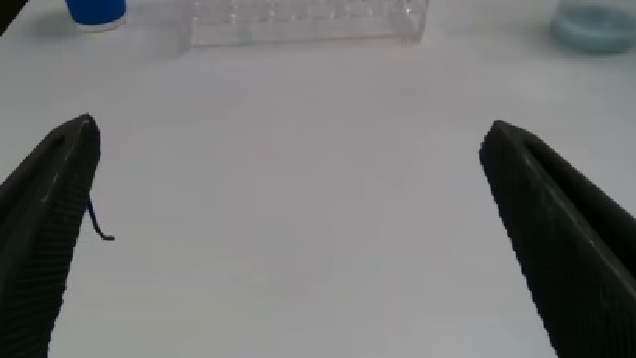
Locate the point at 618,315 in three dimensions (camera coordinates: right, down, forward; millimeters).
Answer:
(43, 20, 82)

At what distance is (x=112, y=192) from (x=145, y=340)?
0.12 meters

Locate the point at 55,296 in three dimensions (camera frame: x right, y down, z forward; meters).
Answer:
(-0.046, 0.021, 0.083)

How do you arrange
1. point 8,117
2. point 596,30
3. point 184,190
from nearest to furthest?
1. point 184,190
2. point 8,117
3. point 596,30

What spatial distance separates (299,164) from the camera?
14.38 inches

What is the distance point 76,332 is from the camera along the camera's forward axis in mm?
261

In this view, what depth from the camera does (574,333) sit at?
3.62 inches

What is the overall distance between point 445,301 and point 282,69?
0.838 feet

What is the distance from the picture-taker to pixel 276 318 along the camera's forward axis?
0.909 feet

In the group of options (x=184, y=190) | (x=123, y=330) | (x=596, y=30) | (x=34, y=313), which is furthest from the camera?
(x=596, y=30)

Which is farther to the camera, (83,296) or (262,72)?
(262,72)

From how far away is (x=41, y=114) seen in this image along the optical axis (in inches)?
15.46

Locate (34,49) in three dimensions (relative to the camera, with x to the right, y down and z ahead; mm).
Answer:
(-288, -133, 471)

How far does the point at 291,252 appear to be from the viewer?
1.014 ft

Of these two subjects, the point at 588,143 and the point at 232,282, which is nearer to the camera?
the point at 232,282

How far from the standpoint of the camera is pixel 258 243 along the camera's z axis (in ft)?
1.02

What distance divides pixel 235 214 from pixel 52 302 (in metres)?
0.24

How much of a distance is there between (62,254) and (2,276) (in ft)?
0.07

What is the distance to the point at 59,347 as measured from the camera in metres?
0.25

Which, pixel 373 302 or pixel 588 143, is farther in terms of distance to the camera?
pixel 588 143

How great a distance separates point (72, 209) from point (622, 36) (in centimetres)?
52.1

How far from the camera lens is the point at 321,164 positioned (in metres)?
0.37

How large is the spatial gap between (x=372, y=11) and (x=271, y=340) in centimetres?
33.7
